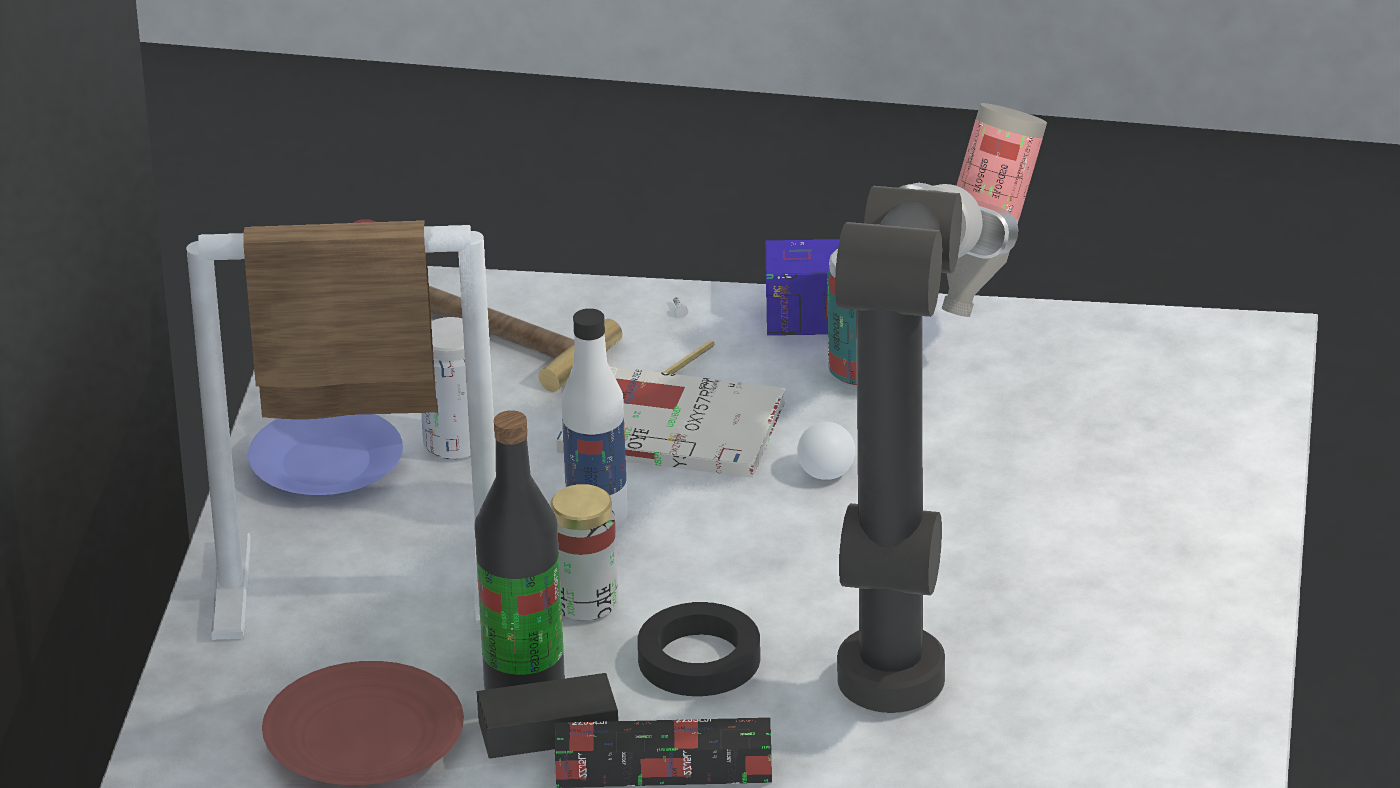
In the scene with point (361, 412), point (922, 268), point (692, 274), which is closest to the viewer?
point (922, 268)

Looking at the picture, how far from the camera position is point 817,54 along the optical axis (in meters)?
7.462

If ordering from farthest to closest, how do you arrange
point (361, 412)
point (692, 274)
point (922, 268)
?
point (692, 274) > point (361, 412) > point (922, 268)

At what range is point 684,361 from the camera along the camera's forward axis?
5230 mm

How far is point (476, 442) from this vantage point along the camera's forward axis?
483.0 cm

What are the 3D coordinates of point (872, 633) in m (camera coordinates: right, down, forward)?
(0.159, 0.221, 4.726)

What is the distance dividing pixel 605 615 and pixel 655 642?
9.1 centimetres

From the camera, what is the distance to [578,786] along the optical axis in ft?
15.316

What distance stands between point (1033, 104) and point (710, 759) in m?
2.924

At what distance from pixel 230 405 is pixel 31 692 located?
1882 millimetres

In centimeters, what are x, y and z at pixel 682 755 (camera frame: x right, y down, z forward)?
(-1.6, 32.9, 464.9)

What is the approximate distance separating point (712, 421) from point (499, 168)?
7.492 feet

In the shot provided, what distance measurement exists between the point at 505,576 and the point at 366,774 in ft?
0.725

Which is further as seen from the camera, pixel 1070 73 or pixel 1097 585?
pixel 1070 73

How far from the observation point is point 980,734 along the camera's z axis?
15.486ft

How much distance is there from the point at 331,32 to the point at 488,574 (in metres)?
3.017

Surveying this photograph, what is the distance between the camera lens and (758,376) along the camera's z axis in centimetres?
521.5

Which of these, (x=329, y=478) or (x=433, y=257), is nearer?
(x=329, y=478)

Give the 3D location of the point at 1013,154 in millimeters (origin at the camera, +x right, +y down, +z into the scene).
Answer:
(311, -238, 5081)

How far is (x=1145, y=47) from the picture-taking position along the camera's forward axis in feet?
24.104

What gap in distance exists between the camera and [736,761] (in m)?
4.654

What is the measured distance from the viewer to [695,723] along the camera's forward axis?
15.345 ft
